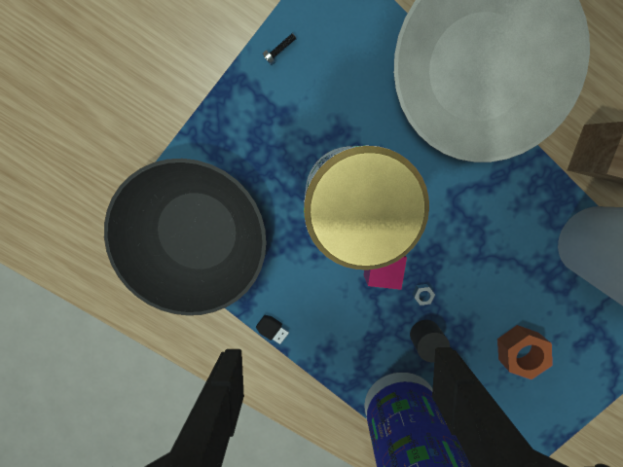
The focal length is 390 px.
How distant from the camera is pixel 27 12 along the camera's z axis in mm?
301

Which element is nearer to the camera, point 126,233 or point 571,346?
point 126,233

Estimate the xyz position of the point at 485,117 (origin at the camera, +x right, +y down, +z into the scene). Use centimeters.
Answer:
(14.2, -9.5, 31.5)

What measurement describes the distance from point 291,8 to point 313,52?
0.118ft

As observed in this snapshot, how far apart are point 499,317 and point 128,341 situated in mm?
1028

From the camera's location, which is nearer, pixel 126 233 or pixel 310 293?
pixel 126 233

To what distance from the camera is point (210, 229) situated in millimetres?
334

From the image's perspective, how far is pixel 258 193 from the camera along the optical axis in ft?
1.087

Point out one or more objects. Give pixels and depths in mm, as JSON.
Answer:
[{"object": "nut", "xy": [427, 298], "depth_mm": 347}, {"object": "can", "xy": [365, 206], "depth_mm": 223}, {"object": "bowl", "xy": [184, 236], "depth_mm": 335}, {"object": "block", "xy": [386, 275], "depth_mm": 318}, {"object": "bolt", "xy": [278, 49], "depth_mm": 300}, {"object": "plate", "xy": [490, 73], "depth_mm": 307}]

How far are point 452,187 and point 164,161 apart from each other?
0.769 ft

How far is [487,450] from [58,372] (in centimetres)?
130.4

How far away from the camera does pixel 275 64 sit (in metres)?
0.309

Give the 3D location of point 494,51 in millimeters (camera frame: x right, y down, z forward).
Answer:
(144, -144, 304)

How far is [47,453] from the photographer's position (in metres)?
1.163

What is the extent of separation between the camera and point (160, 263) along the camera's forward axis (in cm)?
33.5

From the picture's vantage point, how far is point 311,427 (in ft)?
1.256

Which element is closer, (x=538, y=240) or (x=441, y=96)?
(x=441, y=96)

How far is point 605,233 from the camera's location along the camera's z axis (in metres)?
0.285
